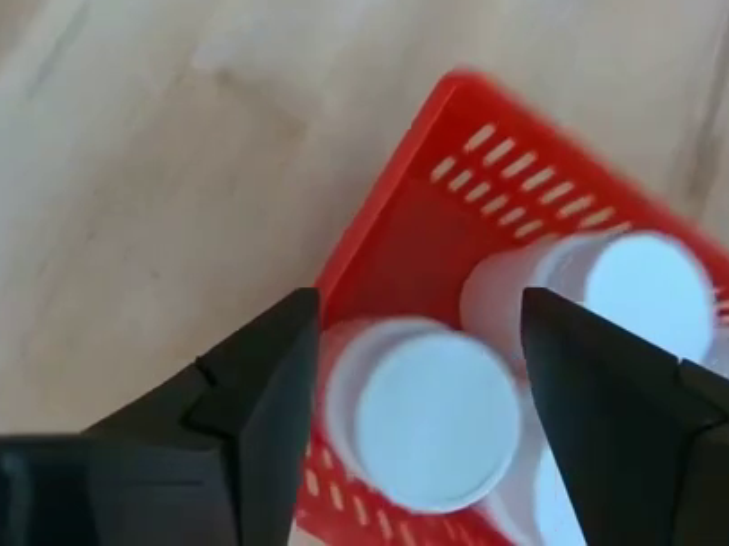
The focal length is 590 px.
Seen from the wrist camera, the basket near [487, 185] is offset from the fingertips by 2 cm to the right.
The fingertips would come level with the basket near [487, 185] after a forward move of 7 cm.
